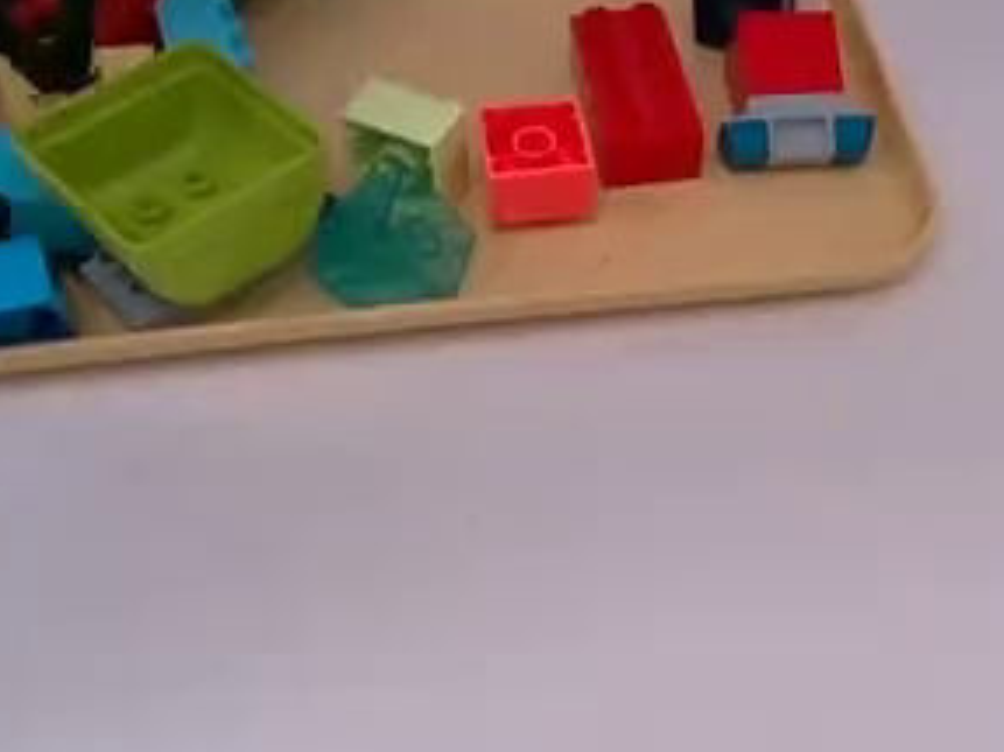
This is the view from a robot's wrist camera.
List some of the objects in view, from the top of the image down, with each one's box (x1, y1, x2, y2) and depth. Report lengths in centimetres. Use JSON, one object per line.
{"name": "red toy brick", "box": [570, 3, 703, 185], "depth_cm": 42.9}
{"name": "red toy brick", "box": [724, 10, 847, 108], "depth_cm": 43.7}
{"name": "green plastic container", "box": [17, 42, 325, 308], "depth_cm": 40.3}
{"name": "light green block", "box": [343, 77, 465, 199], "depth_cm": 40.4}
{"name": "red toy brick", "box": [479, 98, 598, 227], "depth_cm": 41.2}
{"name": "teal plastic block", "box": [311, 154, 476, 308], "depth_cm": 40.0}

